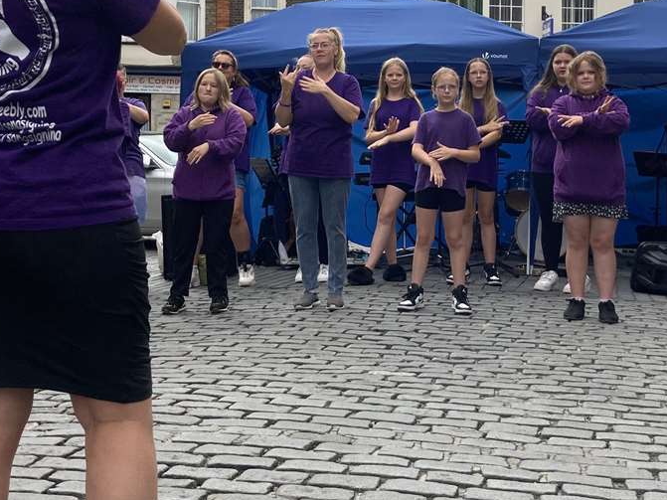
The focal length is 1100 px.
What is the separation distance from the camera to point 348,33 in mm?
10426

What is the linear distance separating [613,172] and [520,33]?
2960 mm

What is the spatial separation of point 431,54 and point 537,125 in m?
1.25

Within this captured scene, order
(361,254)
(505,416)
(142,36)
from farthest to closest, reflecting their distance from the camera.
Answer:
1. (361,254)
2. (505,416)
3. (142,36)

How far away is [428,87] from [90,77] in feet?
29.3

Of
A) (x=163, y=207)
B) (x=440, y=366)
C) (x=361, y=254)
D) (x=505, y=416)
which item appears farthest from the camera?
(x=361, y=254)

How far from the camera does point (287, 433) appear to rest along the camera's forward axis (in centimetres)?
457

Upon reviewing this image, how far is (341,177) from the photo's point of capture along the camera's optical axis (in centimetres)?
790

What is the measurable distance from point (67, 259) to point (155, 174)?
1208cm

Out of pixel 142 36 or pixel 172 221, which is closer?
pixel 142 36

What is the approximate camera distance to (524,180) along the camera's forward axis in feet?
36.1

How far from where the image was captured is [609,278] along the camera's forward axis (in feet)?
24.4

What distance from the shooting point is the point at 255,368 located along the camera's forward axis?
593cm

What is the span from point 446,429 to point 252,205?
21.5ft

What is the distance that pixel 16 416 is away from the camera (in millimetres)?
2438

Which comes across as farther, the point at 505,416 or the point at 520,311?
the point at 520,311

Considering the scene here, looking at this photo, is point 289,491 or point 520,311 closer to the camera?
point 289,491

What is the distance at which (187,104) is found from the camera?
9.09 meters

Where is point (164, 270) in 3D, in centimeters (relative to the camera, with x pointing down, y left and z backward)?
(15, 127, -849)

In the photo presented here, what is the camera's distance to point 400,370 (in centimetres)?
591

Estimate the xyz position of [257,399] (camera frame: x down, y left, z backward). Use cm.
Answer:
(68, 34, -520)

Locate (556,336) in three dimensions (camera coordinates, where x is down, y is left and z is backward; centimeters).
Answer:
(55, -142, -698)

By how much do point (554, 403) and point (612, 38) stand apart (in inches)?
216
